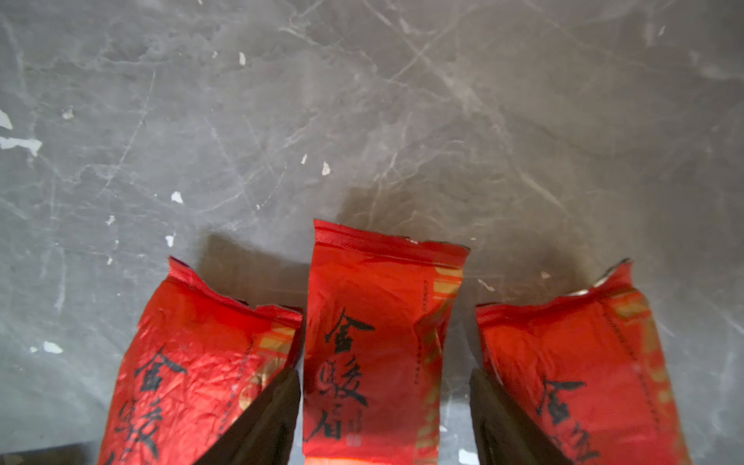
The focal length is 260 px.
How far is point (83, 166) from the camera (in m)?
0.115
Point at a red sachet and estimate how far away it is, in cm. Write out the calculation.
Location: (386, 283)
Endpoints: (306, 341), (441, 362)
Span in the image = sqrt((441 - 306)^2 + (362 - 341)^2) = 137 px
True span ≈ 5.0 cm
Depth = focal length * true span / span in the image = 260 * 5.0 / 137 = 9.5 cm
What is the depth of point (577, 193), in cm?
10.9
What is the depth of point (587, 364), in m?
0.090
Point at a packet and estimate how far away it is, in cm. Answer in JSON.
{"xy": [210, 349], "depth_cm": 9.3}
